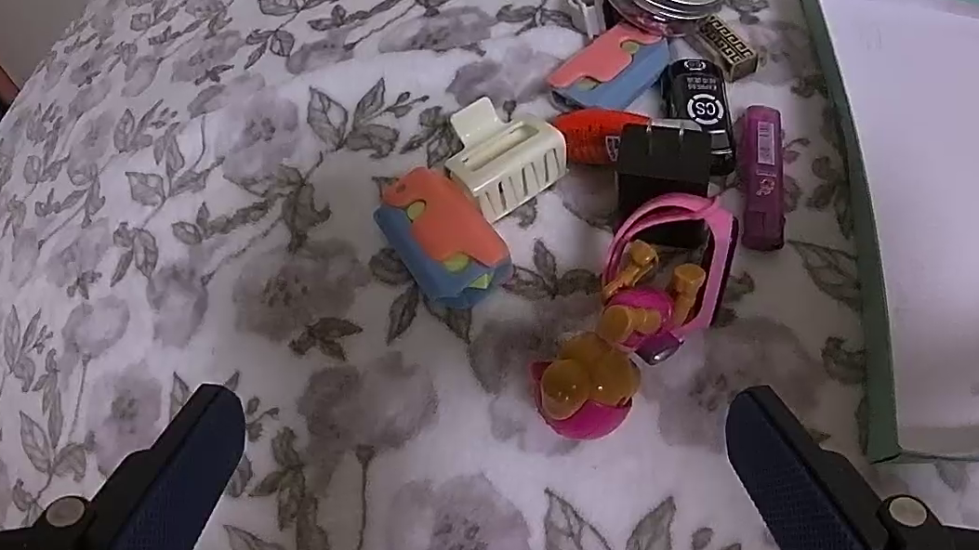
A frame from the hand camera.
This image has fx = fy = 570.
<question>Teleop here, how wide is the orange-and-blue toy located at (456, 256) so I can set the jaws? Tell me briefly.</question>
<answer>Looks like 0.042 m.</answer>
